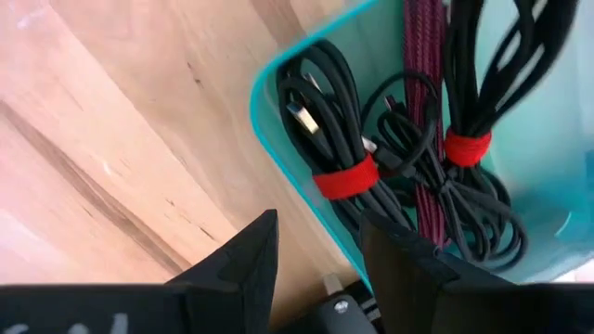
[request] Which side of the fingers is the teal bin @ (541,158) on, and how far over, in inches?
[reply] For the teal bin @ (541,158): 6.7 in to the right.
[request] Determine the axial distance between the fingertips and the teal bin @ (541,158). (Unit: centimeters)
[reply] Something like 11.3 cm.
